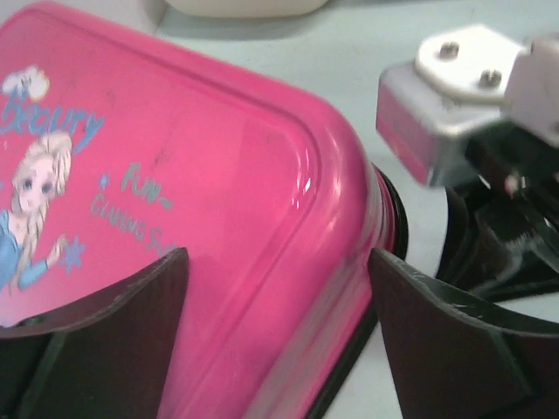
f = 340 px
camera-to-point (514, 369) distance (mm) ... 56
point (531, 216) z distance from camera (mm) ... 116
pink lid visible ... Yes
